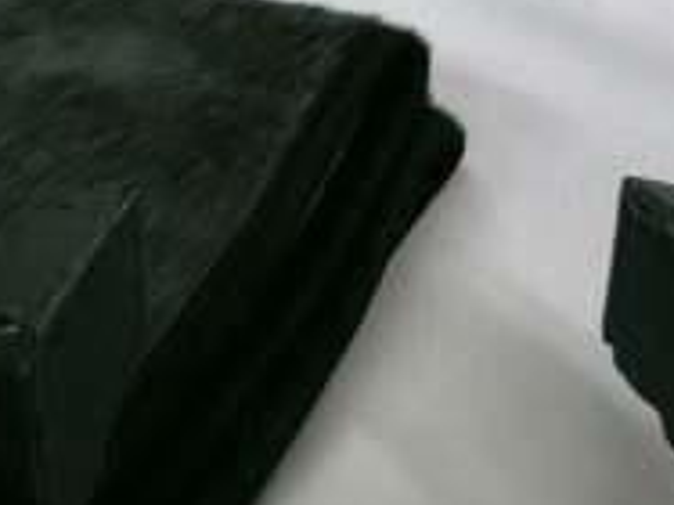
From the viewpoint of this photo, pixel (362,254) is 12.7 cm away.
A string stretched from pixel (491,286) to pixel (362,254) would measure 2.4 cm.
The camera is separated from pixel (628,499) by 11.6 cm.
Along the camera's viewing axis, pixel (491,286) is 13.6 cm out.
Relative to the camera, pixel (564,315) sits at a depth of 13.1 cm.
